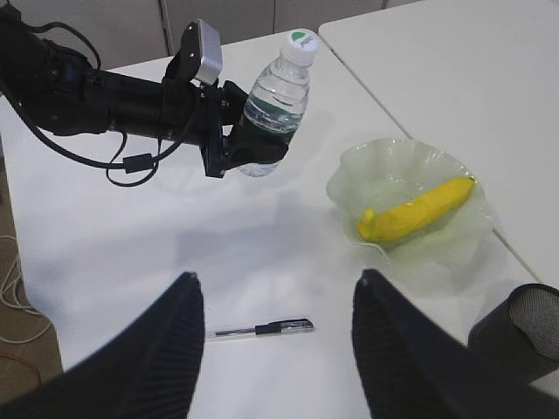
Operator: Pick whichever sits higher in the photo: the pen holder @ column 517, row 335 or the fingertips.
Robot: The fingertips.
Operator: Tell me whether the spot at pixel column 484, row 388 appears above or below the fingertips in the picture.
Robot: Below.
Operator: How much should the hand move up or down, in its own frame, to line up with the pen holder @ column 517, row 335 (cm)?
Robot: 22.9 centimeters down.
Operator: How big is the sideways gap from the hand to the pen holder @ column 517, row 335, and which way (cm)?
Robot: 23.9 centimeters to the right.
